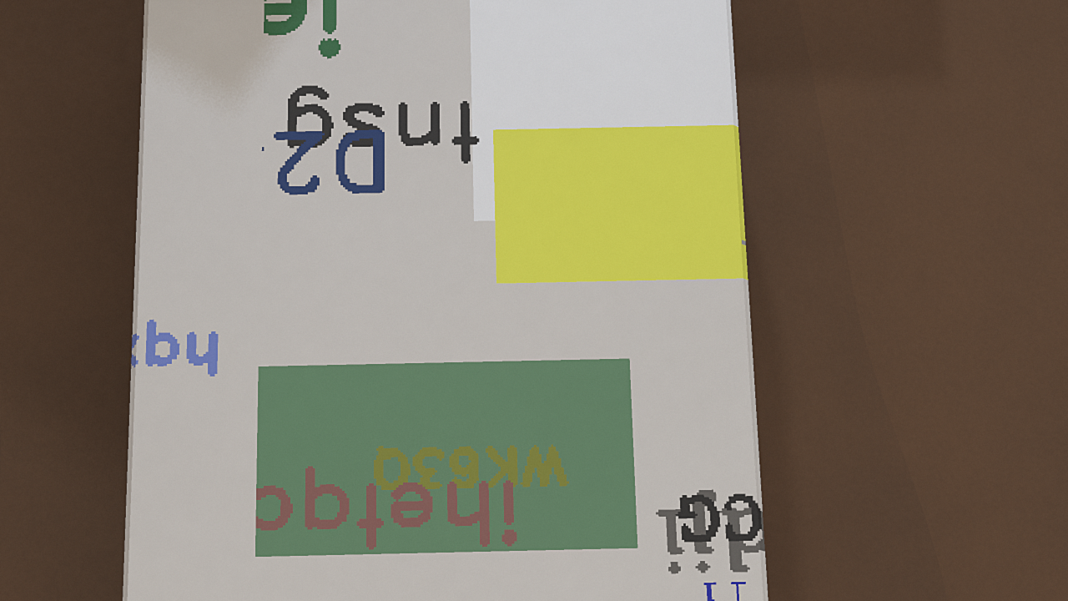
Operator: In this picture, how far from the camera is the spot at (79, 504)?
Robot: Around 40.9 centimeters.
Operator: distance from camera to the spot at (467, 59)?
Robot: 39.6 centimeters or so.
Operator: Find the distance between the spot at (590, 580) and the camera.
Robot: It's about 36.4 centimeters away.
